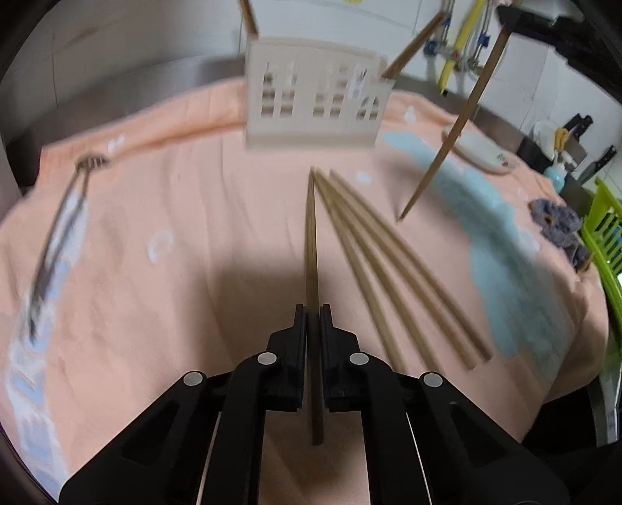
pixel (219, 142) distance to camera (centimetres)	27.3
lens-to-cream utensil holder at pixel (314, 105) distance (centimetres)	24.4
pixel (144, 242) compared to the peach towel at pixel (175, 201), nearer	pixel (144, 242)
